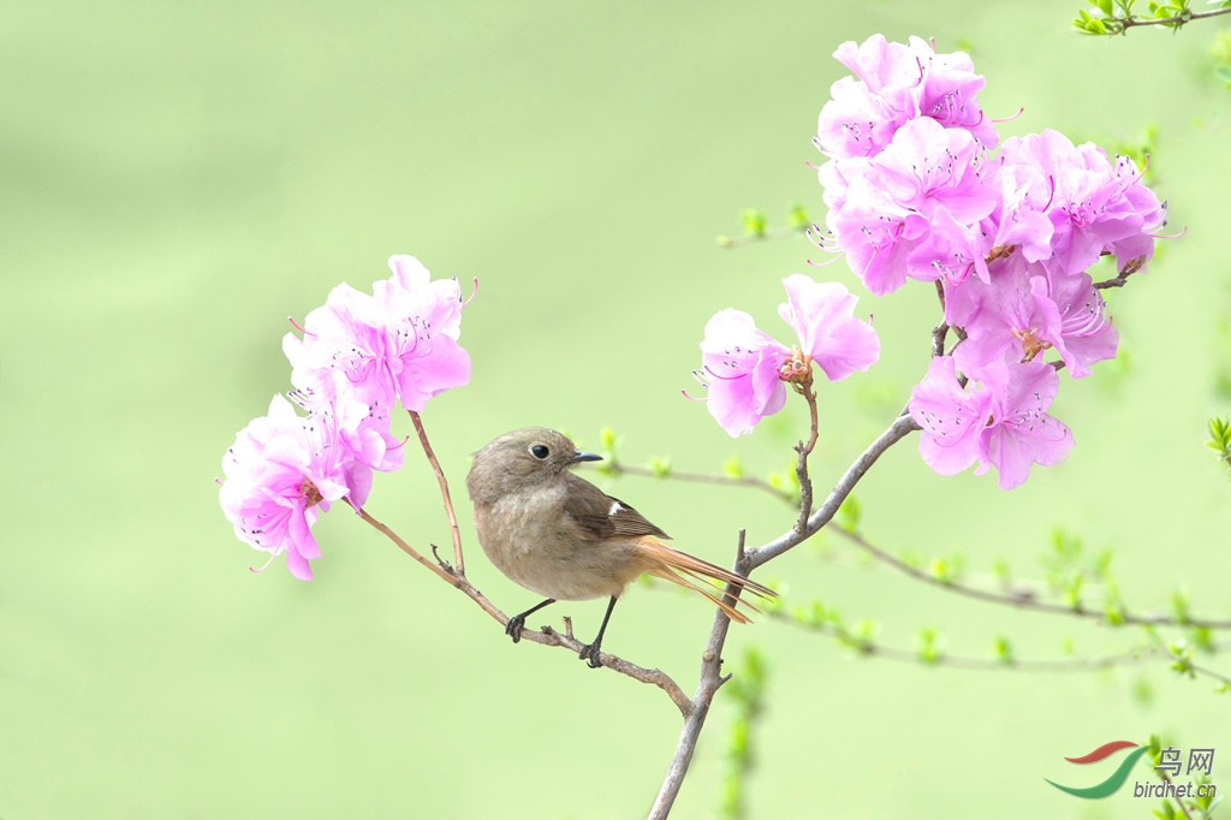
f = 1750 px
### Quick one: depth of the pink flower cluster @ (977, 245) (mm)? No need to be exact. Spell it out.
Six hundred ten millimetres.

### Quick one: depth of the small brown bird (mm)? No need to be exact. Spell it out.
Seven hundred sixteen millimetres.

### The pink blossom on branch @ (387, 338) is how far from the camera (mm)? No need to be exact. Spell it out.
Six hundred forty-two millimetres.

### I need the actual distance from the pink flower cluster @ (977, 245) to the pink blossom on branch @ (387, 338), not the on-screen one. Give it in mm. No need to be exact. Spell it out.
Two hundred fourteen millimetres.

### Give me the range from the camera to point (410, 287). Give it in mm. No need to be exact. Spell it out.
Six hundred forty-nine millimetres.

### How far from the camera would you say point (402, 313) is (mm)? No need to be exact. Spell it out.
Six hundred forty millimetres.

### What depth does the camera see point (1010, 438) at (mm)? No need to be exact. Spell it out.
Six hundred thirty-one millimetres.

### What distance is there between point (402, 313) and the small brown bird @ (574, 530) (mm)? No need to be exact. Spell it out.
One hundred thirty millimetres.

